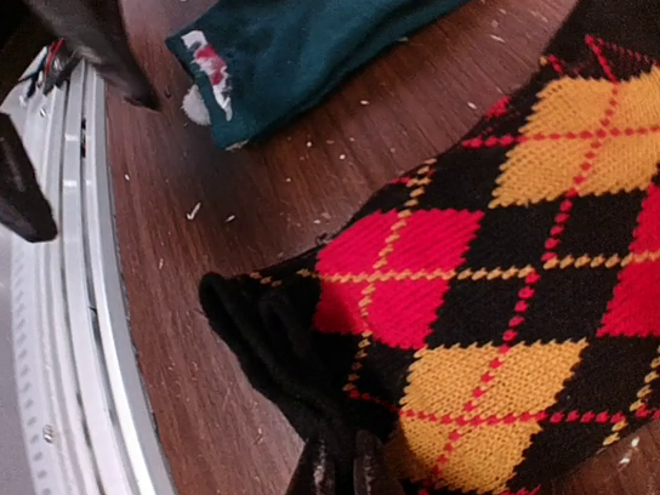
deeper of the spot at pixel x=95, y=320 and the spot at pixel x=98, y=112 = The spot at pixel x=98, y=112
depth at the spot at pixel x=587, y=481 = 7.3 centimeters
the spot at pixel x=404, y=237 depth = 9.3 centimeters
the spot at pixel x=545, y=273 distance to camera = 7.7 centimeters
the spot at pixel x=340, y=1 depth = 12.4 centimeters
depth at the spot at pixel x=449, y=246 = 8.8 centimeters
